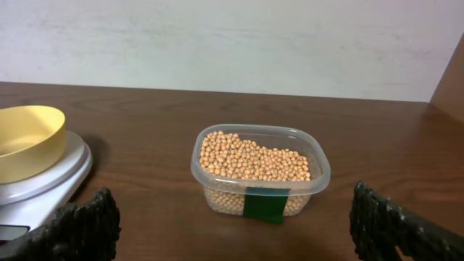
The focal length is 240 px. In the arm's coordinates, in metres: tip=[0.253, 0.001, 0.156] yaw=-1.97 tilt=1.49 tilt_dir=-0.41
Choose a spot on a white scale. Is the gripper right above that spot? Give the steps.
White scale: pixel (32, 196)
Going straight down, the gripper lands: below the image
Error right in the image ≈ -0.220 m
Error up in the image ≈ 0.128 m
Image right, in the arm's axes = (cos(yaw), sin(yaw)) = (cos(-1.97), sin(-1.97)) = (-0.389, -0.921)
Image up, in the arm's axes = (-sin(yaw), cos(yaw)) = (0.921, -0.389)
Move = error right * image right + error up * image up = -0.220 * (-0.389, -0.921) + 0.128 * (0.921, -0.389) = (0.203, 0.153) m
Goal = tip + move = (0.253, 0.001) + (0.203, 0.153) = (0.456, 0.154) m
Distance to move = sqrt(0.203^2 + 0.153^2) = 0.254 m
Lined up (within 0.02 m)? 0.254 >= 0.02, so no
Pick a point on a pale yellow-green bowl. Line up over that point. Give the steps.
Pale yellow-green bowl: pixel (32, 137)
Going straight down, the gripper lands: below the image
Error right in the image ≈ -0.272 m
Error up in the image ≈ 0.212 m
Image right, in the arm's axes = (cos(yaw), sin(yaw)) = (cos(-1.97), sin(-1.97)) = (-0.389, -0.921)
Image up, in the arm's axes = (-sin(yaw), cos(yaw)) = (0.921, -0.389)
Move = error right * image right + error up * image up = -0.272 * (-0.389, -0.921) + 0.212 * (0.921, -0.389) = (0.301, 0.168) m
Goal = tip + move = (0.253, 0.001) + (0.301, 0.168) = (0.554, 0.169) m
Distance to move = sqrt(0.301^2 + 0.168^2) = 0.345 m
Lined up already (within 0.02 m)? 0.345 >= 0.02, so no
